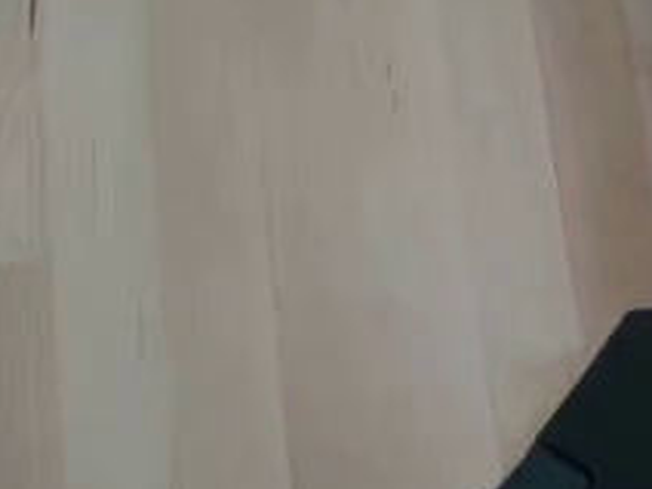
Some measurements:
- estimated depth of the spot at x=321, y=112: 19.5 in
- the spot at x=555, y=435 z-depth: 2.9 in
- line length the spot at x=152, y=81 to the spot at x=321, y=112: 3.2 in
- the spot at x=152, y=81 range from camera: 19.8 in
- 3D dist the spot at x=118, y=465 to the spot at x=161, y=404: 1.2 in
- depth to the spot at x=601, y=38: 19.5 in
